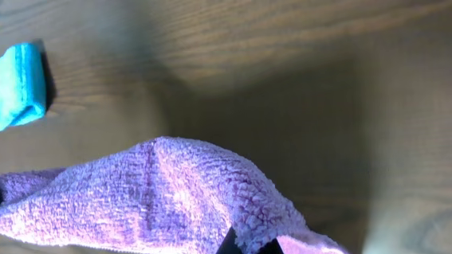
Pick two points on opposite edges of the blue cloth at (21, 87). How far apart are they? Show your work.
Real span ≈ 14.5 cm
Edges: (21, 44), (21, 124)
Span in the image = 124 − 44 = 80 px
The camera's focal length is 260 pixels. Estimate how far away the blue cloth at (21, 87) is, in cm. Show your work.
Distance from the camera = focal length × real span ÷ span in the image = 260 × 14.5 ÷ 80 = 47.1 cm
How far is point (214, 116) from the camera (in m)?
0.33
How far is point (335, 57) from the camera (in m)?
0.28
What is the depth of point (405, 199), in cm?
25.1
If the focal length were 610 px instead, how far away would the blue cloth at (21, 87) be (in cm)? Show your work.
Distance from the camera = focal length × real span ÷ span in the image = 610 × 14.5 ÷ 80 = 110.6 cm
